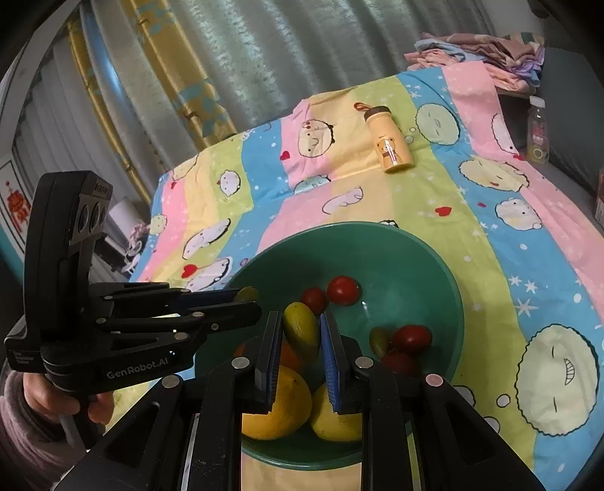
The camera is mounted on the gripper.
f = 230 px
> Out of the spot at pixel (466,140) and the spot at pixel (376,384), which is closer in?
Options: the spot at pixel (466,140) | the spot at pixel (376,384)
the spot at pixel (376,384)
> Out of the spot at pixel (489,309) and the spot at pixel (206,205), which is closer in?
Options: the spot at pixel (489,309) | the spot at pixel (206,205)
the spot at pixel (489,309)
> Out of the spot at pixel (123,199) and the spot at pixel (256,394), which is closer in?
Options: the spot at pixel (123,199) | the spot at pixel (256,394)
the spot at pixel (256,394)
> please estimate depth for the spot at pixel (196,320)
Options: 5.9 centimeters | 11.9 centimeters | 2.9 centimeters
11.9 centimeters
